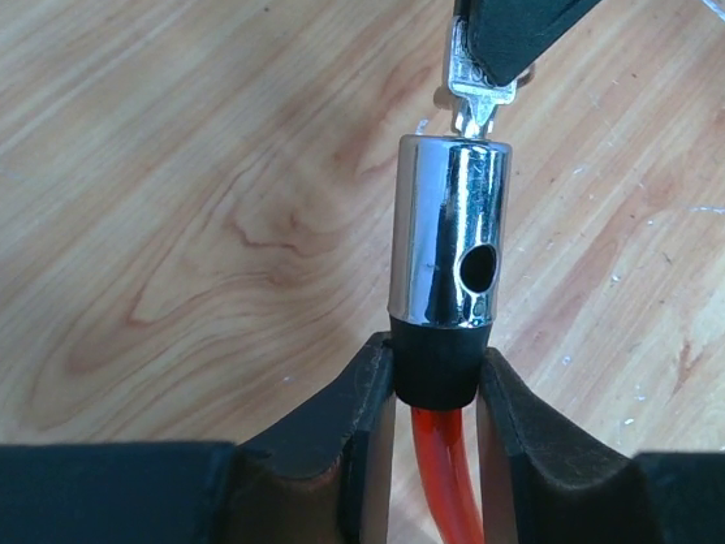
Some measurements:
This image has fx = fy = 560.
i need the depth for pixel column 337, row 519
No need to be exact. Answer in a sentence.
From where the picture was taken, pixel column 337, row 519 is about 7 cm away.
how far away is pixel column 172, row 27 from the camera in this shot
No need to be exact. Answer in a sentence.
Pixel column 172, row 27 is at a depth of 18 cm.
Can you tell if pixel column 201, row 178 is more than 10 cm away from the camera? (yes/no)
yes
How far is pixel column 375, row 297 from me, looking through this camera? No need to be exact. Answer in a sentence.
Judging by eye, pixel column 375, row 297 is 19 cm from the camera.
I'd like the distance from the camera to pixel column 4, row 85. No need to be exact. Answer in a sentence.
The distance between the lens and pixel column 4, row 85 is 17 cm.
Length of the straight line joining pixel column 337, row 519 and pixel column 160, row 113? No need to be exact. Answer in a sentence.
The estimated distance from pixel column 160, row 113 to pixel column 337, row 519 is 15 cm.
